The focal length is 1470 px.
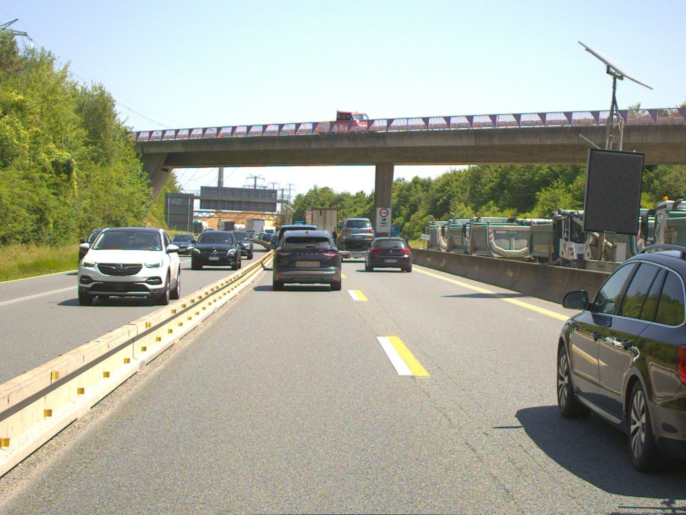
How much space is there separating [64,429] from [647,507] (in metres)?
4.34

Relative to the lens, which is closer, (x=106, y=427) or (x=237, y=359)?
(x=106, y=427)

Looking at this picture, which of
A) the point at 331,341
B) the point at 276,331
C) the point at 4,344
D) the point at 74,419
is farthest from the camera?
the point at 276,331

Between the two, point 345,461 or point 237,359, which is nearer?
point 345,461

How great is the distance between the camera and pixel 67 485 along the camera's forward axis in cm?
883

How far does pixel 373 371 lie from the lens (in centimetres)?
1617

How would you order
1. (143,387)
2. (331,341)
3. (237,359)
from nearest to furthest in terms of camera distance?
(143,387)
(237,359)
(331,341)

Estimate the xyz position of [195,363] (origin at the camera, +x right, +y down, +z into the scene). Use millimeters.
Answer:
(-1706, 1215, 16993)

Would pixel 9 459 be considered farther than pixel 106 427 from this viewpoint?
No

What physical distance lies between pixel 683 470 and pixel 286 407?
494cm

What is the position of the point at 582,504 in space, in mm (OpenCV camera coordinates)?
(1383, 1409, 8463)

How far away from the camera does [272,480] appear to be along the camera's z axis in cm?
908

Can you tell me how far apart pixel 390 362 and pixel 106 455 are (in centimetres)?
768

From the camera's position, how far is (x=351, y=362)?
57.1 ft

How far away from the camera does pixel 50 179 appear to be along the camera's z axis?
68407 mm

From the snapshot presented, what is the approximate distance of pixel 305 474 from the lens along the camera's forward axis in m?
9.39

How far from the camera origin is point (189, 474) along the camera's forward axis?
30.3 feet

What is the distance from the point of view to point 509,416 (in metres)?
12.4

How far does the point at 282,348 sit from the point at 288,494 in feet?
35.4

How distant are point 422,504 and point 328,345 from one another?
1170 centimetres

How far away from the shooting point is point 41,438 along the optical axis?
993 centimetres

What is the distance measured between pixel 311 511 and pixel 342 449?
226 centimetres

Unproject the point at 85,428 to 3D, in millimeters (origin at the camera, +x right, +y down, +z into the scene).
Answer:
(-1965, 1301, 11243)
